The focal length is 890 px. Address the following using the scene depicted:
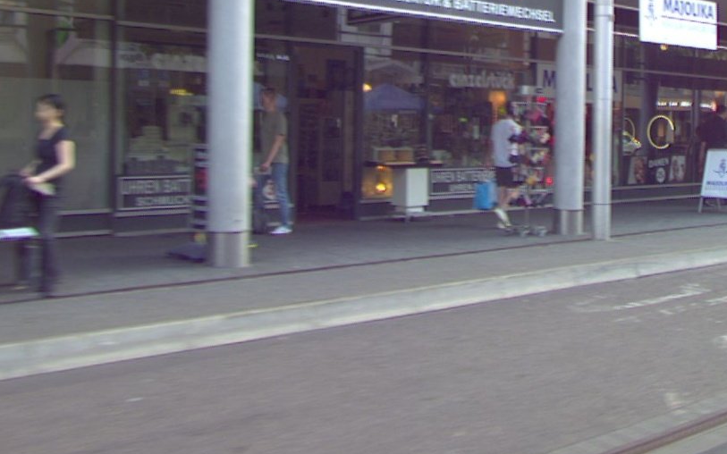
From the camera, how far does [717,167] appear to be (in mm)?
15299

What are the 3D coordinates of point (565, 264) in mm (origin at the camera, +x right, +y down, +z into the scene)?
(1983, 358, 8615)

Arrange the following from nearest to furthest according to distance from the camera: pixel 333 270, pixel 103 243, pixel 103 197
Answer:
1. pixel 333 270
2. pixel 103 243
3. pixel 103 197

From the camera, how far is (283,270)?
8.83m

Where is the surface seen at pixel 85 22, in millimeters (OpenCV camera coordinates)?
(-3465, -2482, 11399)

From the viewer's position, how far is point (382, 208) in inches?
552

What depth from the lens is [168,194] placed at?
39.1 feet

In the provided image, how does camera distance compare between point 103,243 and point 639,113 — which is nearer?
point 103,243

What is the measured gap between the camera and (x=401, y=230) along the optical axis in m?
12.2

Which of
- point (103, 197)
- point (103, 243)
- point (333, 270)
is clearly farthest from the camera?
point (103, 197)

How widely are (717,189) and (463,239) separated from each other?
6385 mm

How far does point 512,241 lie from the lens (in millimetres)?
10854

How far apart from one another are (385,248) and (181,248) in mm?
2285

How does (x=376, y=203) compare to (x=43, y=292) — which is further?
(x=376, y=203)

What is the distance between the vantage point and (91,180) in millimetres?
11421

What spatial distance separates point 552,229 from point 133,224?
5.51 m

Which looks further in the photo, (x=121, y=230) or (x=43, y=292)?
(x=121, y=230)

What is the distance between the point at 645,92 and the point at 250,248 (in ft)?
50.7

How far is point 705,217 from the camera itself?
1368cm

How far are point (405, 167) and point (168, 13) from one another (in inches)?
176

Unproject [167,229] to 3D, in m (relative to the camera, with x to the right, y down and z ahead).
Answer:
(-2.52, 0.01, 11.99)

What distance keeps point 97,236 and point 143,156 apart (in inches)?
49.1

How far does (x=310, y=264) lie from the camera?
9205mm
